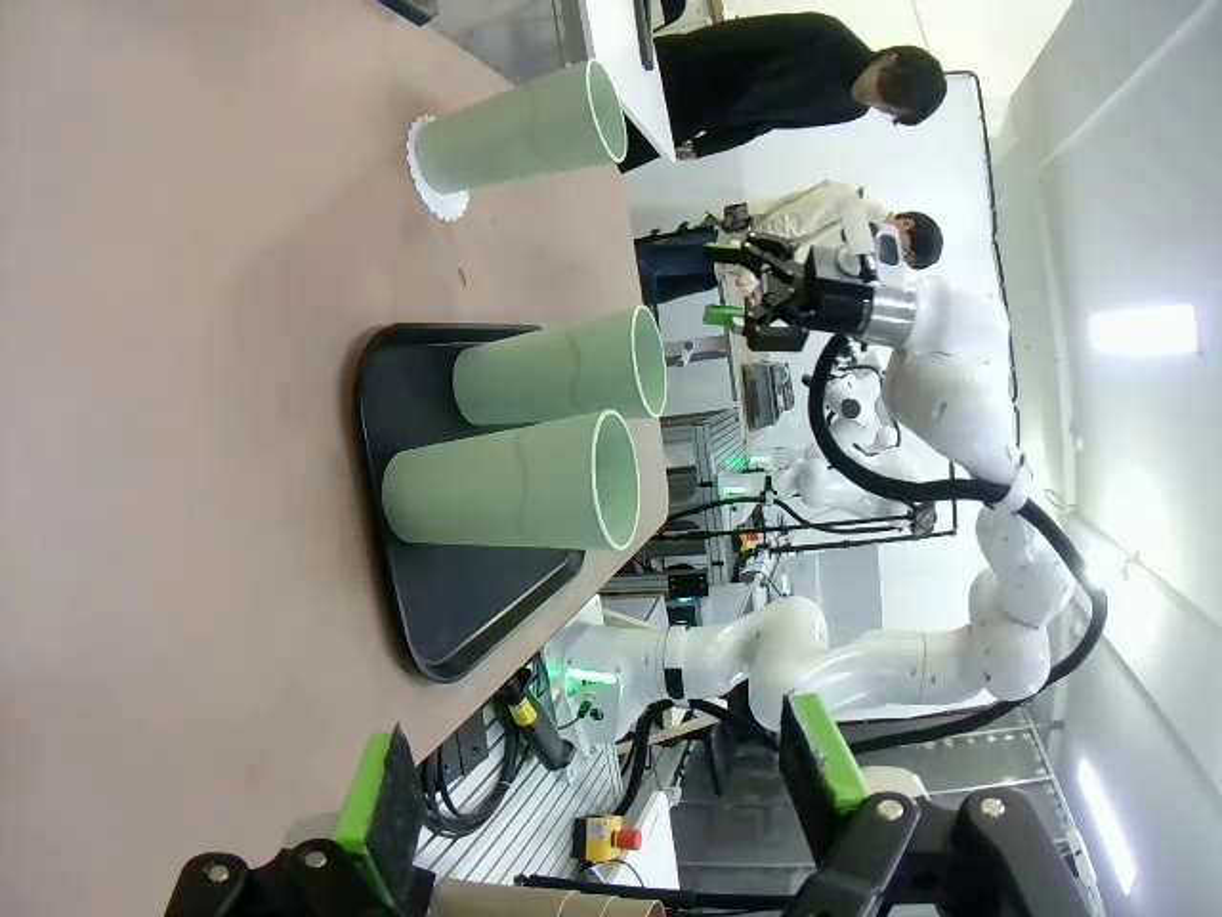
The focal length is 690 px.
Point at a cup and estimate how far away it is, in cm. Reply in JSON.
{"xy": [545, 486], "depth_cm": 38.7}
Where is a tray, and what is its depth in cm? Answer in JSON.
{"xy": [455, 597], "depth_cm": 54.2}
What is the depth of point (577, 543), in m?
0.40
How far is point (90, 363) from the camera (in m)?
0.24
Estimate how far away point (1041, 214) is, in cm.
378.5
